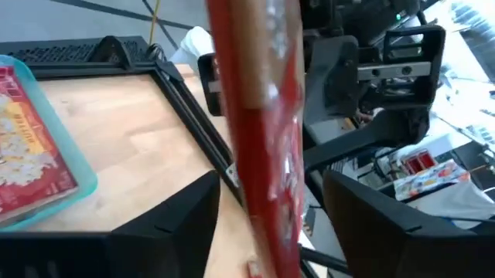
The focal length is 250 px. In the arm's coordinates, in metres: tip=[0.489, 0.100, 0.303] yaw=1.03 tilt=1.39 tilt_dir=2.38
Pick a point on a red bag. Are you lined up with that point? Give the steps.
Red bag: at (266, 132)
Spot straight below the gripper: below the image
Offset right in the image ≈ -0.032 m
Offset up in the image ≈ -0.016 m (measured parallel to the ground, though from here the point appears above the landing spot)
Image right, in the arm's axes = (cos(yaw), sin(yaw)) = (cos(1.03), sin(1.03)) = (0.515, 0.857)
Image up, in the arm's axes = (-sin(yaw), cos(yaw)) = (-0.857, 0.515)
Move = offset right × image right + offset up × image up = -0.032 × (0.515, 0.857) + (-0.016) × (-0.857, 0.515) = (-0.003, -0.036) m
New position = tip + move = (0.489, 0.100) + (-0.003, -0.036) = (0.486, 0.064) m
Distance to move = √((-0.003)² + (-0.036)²) = 0.036 m
Lined up (within 0.02 m)? 0.036 ≥ 0.02, so no
